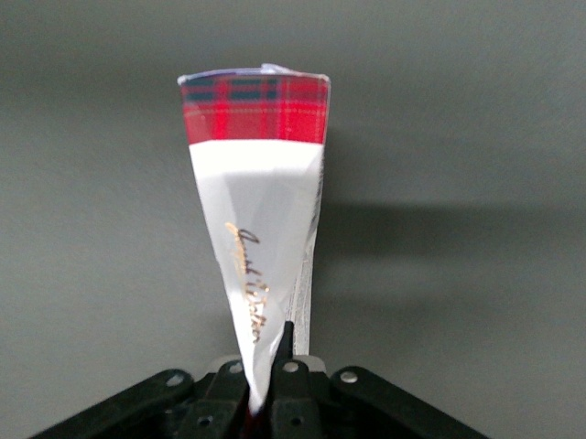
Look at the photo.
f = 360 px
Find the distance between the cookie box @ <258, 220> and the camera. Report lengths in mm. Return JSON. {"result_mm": 99}
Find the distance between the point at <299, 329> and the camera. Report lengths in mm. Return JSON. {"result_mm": 205}
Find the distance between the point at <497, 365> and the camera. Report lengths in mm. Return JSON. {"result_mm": 215}
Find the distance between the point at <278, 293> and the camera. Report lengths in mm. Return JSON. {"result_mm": 103}
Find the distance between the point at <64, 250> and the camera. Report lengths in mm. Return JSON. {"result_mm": 213}
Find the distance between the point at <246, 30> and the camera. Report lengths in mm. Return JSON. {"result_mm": 201}
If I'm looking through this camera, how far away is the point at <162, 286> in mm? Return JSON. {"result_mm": 214}
